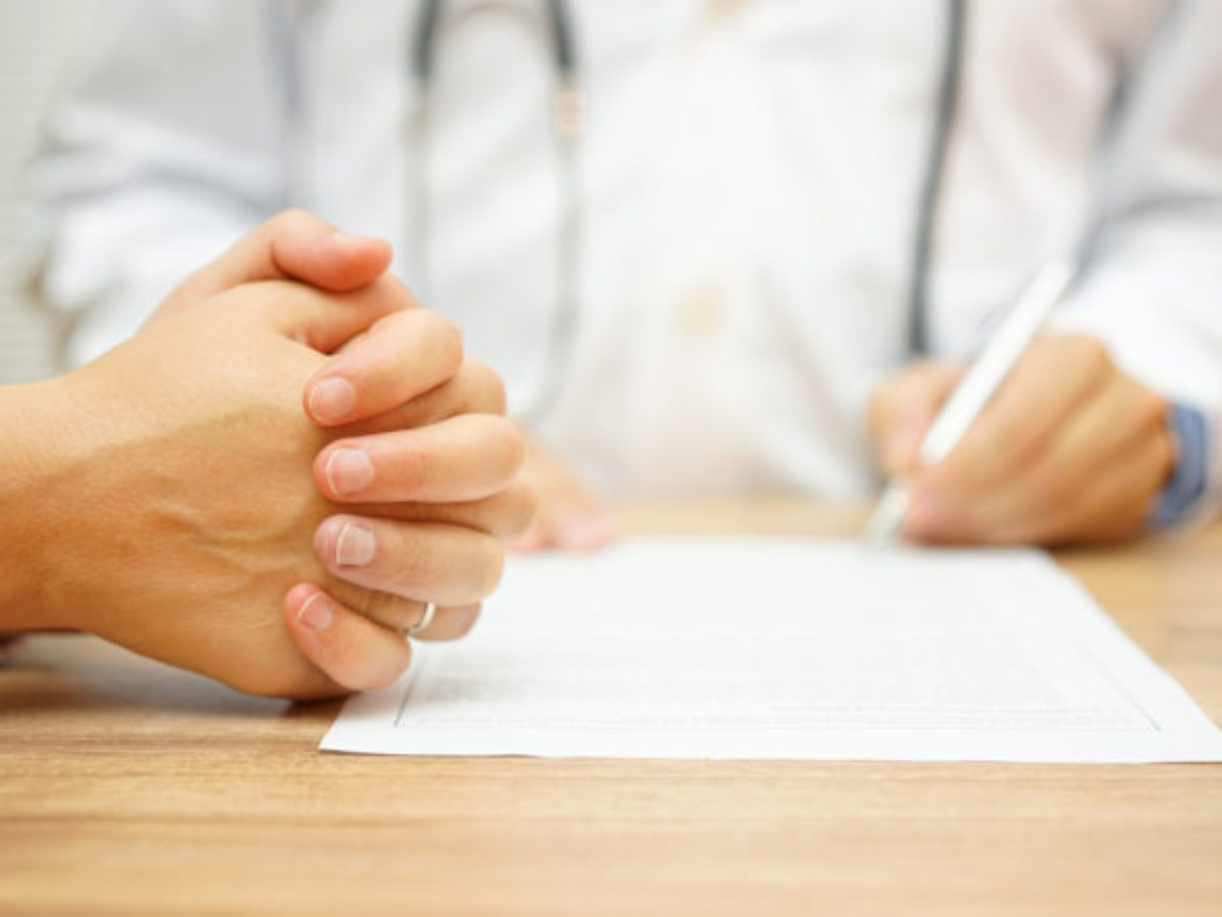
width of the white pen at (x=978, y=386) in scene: 11 mm
